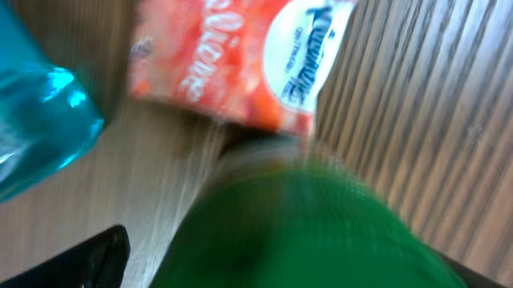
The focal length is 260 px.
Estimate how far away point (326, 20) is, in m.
0.088
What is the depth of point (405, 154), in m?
0.121
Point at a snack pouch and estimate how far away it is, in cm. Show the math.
Pixel: (232, 57)
Endpoints: (134, 37), (330, 68)
Span in pixels = √((330 - 134)² + (68 - 37)²) = 198 px
True span ≈ 7.1 cm
Depth = focal length × true span / span in pixels = 260 × 7.1 / 198 = 9.3 cm
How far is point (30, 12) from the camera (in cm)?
11.4
